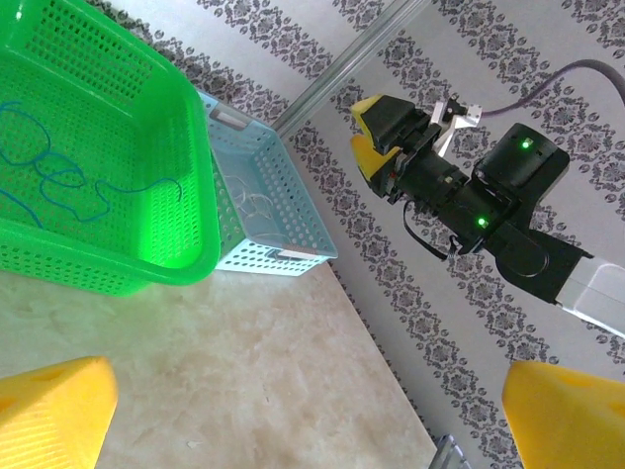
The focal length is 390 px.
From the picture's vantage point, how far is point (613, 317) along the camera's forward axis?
0.342m

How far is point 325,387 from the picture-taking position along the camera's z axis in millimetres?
540

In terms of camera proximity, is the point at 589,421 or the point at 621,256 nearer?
the point at 589,421

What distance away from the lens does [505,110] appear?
2.095 ft

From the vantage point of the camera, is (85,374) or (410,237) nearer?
(85,374)

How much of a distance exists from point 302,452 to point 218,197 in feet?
1.055

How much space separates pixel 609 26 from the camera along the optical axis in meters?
0.612

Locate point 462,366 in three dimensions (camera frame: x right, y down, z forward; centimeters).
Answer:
(27.7, 24.4, 71.8)

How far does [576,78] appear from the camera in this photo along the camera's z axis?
63.2 centimetres

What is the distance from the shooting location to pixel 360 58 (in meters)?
0.810

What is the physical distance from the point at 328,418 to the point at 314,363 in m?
0.075

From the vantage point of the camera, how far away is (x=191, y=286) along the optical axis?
1.516 feet

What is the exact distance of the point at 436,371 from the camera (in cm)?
74.1

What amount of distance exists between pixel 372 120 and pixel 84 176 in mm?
325

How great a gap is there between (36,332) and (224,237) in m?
0.225

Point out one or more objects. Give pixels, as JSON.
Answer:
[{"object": "thin blue cable", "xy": [57, 177]}]

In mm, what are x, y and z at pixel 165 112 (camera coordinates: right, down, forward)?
(-209, -173, 547)

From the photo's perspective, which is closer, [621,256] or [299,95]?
[621,256]
